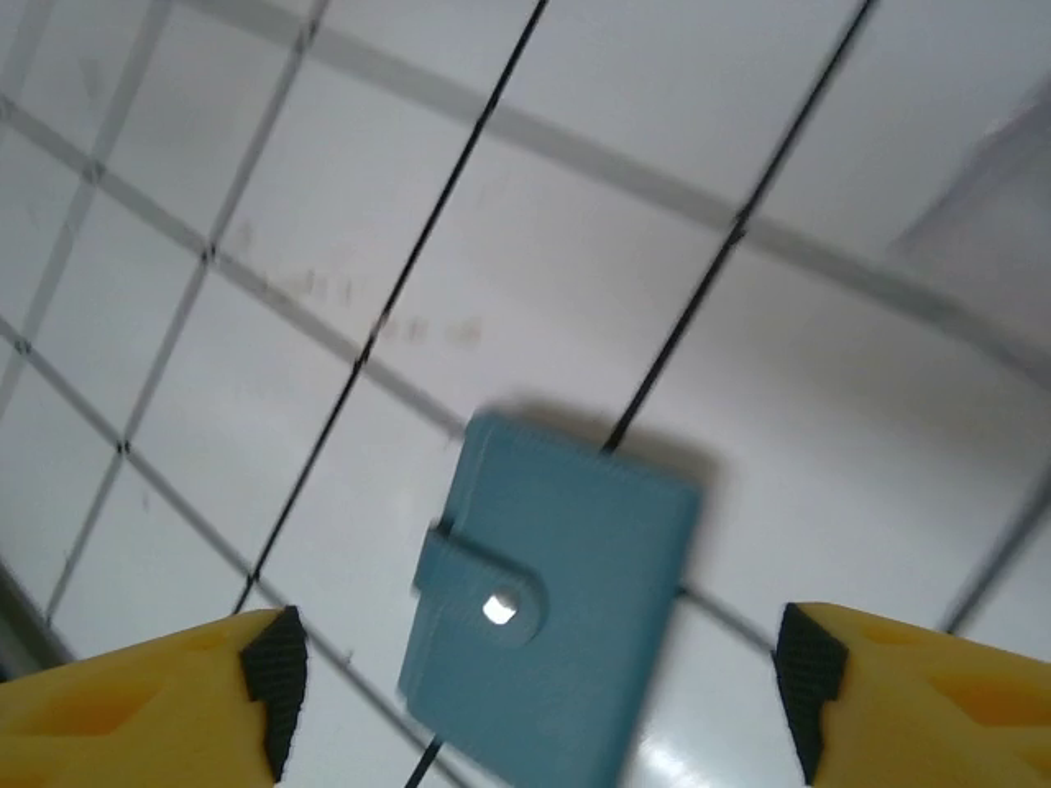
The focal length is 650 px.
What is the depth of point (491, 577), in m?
0.200
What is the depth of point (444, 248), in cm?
23.2
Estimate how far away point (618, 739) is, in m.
0.183
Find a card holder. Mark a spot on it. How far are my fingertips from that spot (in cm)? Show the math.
Where the fingertips would meet: pixel (539, 640), depth ≈ 9.3 cm
Card holder: pixel (550, 600), depth ≈ 19.4 cm
Forward = object depth - fingertip depth = 19.4 - 9.3 = 10.1 cm
Right of the fingertips ≈ 0.6 cm
Down from the fingertips ≈ 2.5 cm
Total distance = √(forward² + right² + down²) = √(10.1² + 0.6² + 2.5²) = 10.4 cm
